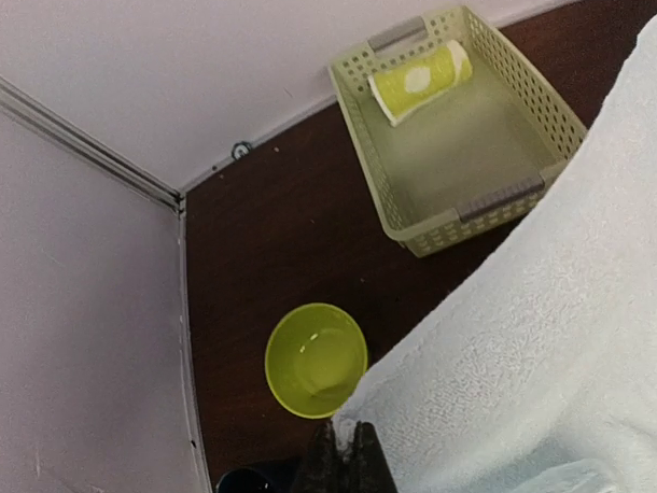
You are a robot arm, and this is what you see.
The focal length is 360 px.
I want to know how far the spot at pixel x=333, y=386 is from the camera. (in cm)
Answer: 36.0
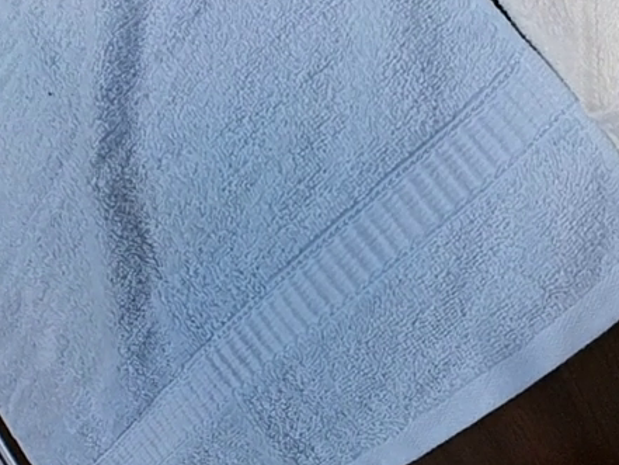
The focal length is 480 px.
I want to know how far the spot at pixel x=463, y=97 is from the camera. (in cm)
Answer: 14.4
